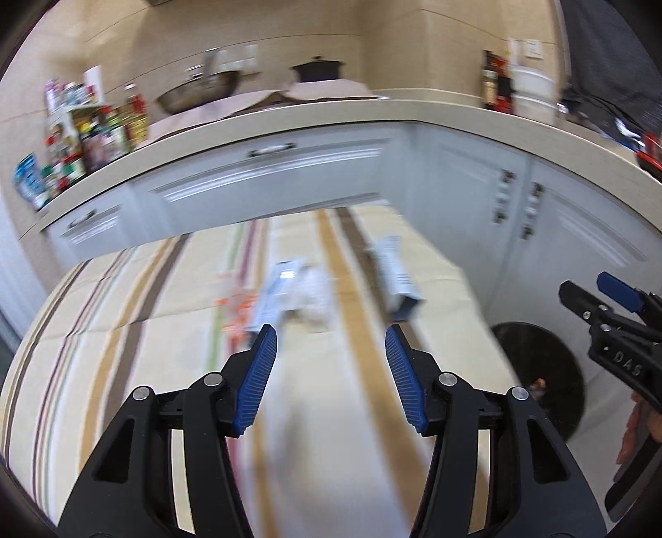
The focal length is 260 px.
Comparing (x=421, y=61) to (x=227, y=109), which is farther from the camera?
(x=421, y=61)

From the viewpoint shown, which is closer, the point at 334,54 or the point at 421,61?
the point at 421,61

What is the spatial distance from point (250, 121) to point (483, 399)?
628mm

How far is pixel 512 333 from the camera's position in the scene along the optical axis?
1.274 feet

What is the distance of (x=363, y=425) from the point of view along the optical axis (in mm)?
151

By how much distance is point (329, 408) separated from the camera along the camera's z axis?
0.537 ft

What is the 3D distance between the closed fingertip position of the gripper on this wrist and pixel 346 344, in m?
0.085

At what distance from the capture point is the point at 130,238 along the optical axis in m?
0.548

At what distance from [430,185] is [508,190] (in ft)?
0.963

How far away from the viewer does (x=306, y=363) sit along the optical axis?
0.196 m

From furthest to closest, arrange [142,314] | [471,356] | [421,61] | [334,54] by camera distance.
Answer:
1. [334,54]
2. [421,61]
3. [142,314]
4. [471,356]

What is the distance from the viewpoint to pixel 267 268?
1.001 feet

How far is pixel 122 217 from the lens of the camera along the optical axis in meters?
0.507

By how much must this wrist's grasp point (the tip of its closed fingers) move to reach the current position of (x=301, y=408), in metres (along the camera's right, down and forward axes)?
(-0.022, 0.067, 0.034)

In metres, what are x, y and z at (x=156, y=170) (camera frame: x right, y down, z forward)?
(-0.436, -0.241, 0.492)

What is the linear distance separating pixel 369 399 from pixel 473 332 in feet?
0.366

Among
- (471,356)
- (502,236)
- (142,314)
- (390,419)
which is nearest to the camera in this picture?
(390,419)

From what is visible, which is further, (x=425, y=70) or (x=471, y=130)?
(x=425, y=70)

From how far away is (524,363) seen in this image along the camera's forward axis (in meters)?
0.388

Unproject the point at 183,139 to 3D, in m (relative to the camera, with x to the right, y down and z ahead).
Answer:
(-0.348, -0.300, 0.468)

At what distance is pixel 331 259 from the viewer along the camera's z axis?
308mm

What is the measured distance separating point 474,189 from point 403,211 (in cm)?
31.6

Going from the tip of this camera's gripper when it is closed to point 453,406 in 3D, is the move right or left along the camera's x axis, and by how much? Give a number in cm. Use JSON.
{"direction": "right", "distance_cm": 3.7}

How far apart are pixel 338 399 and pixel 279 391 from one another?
45mm

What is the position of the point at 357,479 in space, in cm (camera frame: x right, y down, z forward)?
(1.6, 13.3, 11.9)

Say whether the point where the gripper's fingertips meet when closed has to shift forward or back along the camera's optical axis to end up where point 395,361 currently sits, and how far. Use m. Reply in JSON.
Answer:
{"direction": "back", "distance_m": 0.026}

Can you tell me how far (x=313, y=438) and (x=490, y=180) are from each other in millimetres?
565
